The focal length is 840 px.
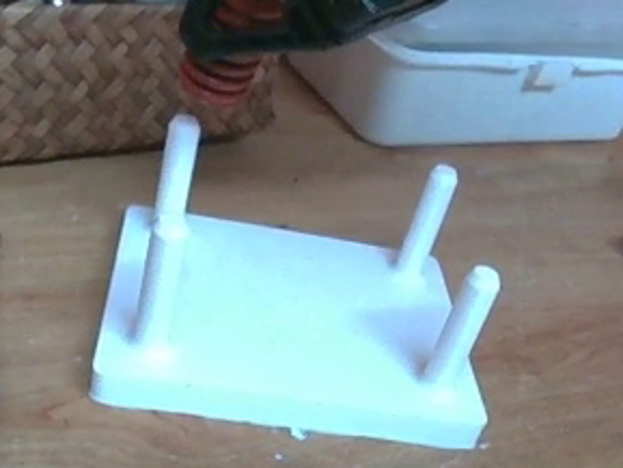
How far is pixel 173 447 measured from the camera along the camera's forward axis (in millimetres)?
310

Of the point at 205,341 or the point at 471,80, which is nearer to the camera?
the point at 205,341

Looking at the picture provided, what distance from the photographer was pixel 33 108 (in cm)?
41.7

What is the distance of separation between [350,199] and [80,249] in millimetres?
169

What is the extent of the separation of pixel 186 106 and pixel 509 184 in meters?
0.230

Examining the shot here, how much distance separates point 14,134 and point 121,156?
0.069 m

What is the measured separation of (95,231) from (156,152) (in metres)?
0.091

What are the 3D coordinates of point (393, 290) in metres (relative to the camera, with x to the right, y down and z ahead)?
(0.039, 0.027, 0.404)

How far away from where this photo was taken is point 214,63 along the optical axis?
1.075 ft

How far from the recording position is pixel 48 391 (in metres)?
0.318

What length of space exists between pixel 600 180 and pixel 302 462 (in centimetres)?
38.4

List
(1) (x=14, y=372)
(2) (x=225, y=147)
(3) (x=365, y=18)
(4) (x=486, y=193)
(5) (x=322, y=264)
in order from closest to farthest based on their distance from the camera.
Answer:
(3) (x=365, y=18) < (1) (x=14, y=372) < (5) (x=322, y=264) < (2) (x=225, y=147) < (4) (x=486, y=193)

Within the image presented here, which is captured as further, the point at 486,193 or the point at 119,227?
the point at 486,193

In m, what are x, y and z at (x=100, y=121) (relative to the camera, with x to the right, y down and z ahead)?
(-0.111, -0.059, 0.442)

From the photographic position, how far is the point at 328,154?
0.540 metres

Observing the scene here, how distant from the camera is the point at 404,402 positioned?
340 millimetres

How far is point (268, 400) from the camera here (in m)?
0.327

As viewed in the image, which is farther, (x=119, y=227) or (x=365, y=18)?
(x=119, y=227)

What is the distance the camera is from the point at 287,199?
480 millimetres

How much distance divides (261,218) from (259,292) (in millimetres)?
87

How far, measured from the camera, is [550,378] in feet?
1.317

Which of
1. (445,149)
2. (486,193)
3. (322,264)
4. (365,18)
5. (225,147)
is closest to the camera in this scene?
(365,18)

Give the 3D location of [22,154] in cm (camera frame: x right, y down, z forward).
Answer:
(-14.7, -4.0, 42.8)
